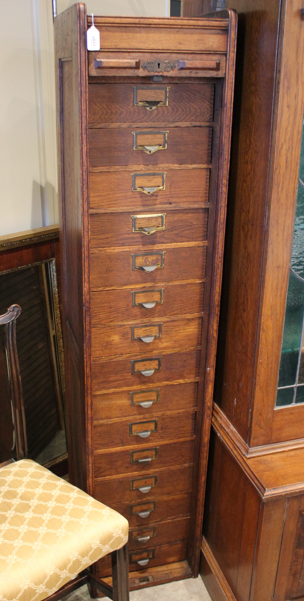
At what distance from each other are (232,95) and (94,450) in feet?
3.66

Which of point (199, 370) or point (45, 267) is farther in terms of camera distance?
point (45, 267)

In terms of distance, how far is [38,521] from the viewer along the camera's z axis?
54.4 inches

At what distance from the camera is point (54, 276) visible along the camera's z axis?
6.62 feet

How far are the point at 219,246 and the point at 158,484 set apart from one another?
2.76 ft

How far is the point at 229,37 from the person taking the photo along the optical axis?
1.32 metres

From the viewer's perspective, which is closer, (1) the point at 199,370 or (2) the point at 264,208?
(2) the point at 264,208

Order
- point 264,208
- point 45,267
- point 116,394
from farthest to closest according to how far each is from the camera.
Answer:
point 45,267 > point 116,394 > point 264,208

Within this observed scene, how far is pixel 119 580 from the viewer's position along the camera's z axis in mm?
1501

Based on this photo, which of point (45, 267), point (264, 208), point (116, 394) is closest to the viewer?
point (264, 208)

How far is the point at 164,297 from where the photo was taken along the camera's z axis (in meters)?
1.55

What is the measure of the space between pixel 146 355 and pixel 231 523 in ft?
2.02

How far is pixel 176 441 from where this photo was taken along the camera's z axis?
174cm

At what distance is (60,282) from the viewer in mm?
2046

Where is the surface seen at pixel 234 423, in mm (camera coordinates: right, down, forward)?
(258, 383, 1633)

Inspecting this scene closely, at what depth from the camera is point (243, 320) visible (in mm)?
1529

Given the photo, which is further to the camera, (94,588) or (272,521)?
(94,588)

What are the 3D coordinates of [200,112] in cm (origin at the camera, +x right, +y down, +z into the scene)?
(13, -51, 141)

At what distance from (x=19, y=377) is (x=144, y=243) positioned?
560 mm

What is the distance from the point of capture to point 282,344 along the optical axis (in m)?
1.49

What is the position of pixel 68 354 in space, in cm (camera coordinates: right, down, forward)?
(-29, 19, 181)

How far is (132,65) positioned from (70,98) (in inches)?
8.5

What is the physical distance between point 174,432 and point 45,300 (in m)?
0.72
